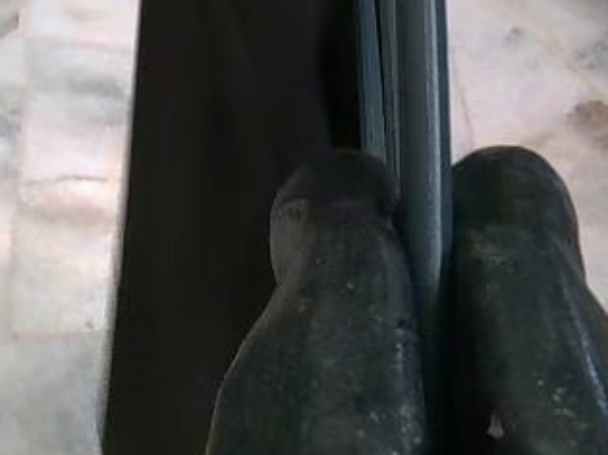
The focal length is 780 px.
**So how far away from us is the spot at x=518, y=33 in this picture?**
Approximately 116.9 cm.

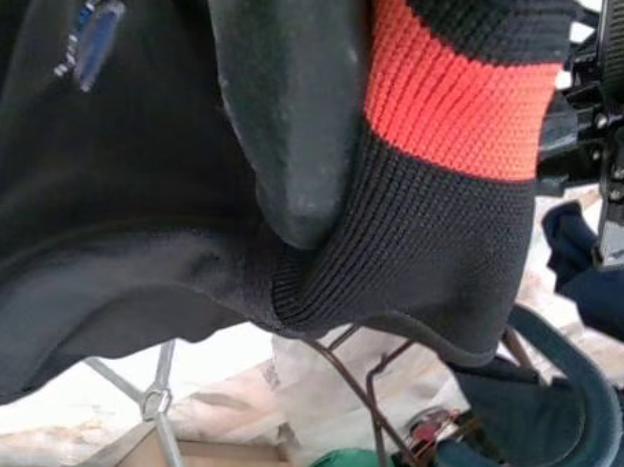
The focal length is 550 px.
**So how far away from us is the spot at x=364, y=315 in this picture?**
Approximately 9.2 cm.

